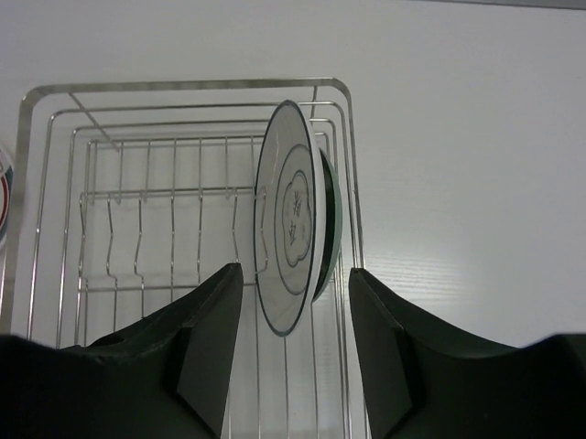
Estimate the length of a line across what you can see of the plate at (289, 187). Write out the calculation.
Actual span ≈ 18.3 cm
Edge pixels: (289, 101), (289, 333)
Apparent span = 333 − 101 = 232 px
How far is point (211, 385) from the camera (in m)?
0.098
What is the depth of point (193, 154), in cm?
43.7
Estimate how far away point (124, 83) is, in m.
0.329
